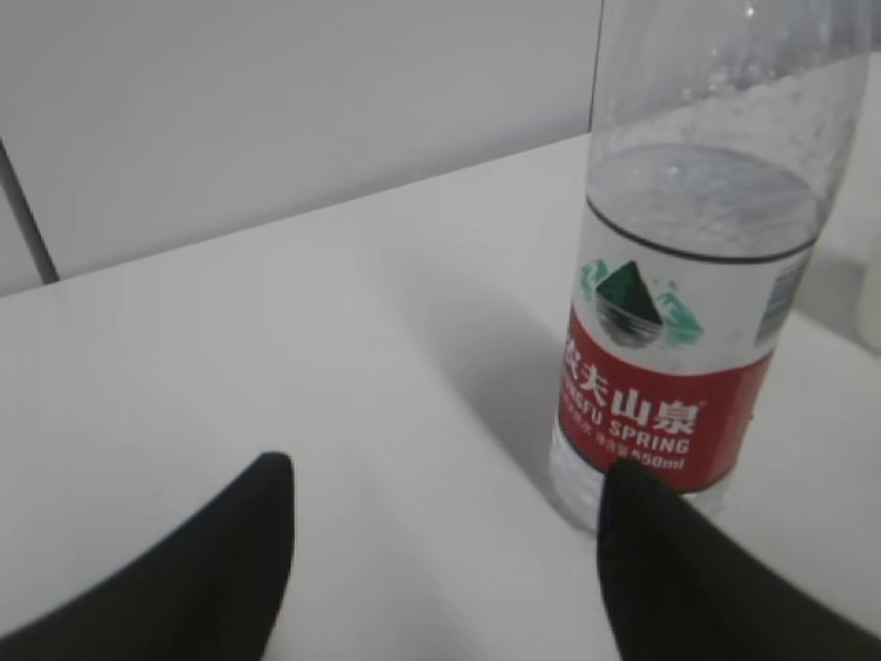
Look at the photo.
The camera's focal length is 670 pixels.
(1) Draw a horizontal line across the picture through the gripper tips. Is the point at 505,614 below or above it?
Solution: In the picture, the point at 505,614 is below the gripper tips.
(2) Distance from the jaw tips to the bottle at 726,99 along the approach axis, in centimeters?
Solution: That'd be 6.9cm.
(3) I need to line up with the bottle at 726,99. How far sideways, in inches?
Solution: Probably 2.6in right.
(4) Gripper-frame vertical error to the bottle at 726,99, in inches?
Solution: Move the gripper 2.4in up.
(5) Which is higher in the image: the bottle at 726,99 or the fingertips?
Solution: In the image, the bottle at 726,99 appears higher than the fingertips.
